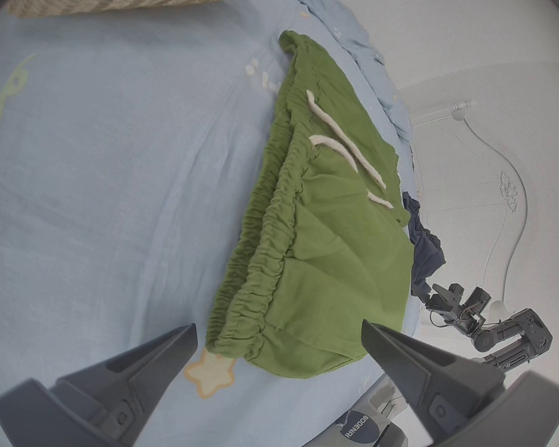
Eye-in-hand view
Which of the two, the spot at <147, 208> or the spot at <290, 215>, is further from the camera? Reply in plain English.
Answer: The spot at <290, 215> is further away.
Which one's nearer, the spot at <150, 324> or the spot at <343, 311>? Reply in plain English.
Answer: The spot at <150, 324> is closer.
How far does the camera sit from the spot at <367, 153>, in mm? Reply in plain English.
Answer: The camera is 216 millimetres from the spot at <367, 153>.
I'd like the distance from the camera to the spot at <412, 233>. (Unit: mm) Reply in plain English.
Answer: The depth is 502 millimetres.
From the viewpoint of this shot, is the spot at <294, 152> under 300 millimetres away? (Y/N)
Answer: Y
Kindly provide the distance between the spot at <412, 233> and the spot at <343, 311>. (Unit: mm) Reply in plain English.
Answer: Looks like 529 millimetres.
